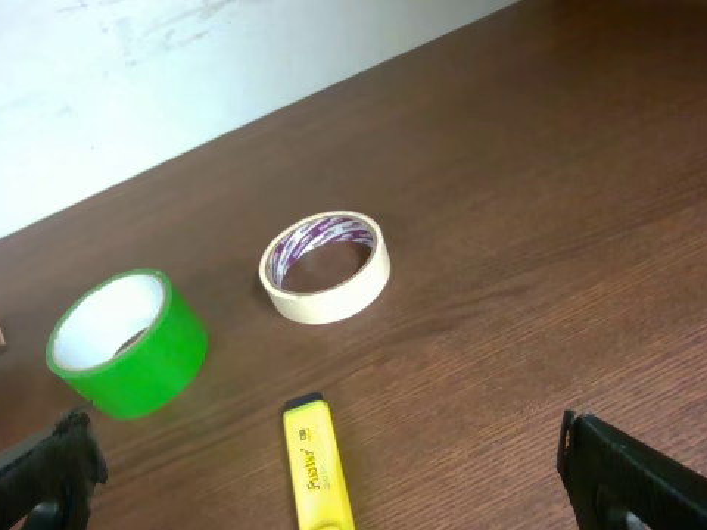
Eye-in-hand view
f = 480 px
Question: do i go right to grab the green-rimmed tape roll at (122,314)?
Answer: nope

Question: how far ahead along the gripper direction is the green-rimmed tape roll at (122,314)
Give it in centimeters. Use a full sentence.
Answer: The approach depth from the fingertips to the green-rimmed tape roll at (122,314) is about 23.4 cm.

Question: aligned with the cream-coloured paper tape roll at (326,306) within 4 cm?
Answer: nope

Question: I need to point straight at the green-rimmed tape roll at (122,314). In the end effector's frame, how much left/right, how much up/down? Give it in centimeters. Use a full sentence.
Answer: To center the green-rimmed tape roll at (122,314) on the tool axis, the gripper moves 15.8 cm left and 11.1 cm down.

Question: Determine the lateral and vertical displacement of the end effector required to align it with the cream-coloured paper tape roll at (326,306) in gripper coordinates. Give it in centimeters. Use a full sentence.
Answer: The sideways and vertical offset from the gripper's axis to the cream-coloured paper tape roll at (326,306) is 0.6 cm left and 8.4 cm down.

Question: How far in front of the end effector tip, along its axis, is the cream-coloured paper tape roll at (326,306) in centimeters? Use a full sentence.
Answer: The along-axis distance from the fingertips to the cream-coloured paper tape roll at (326,306) works out to 19.9 cm.

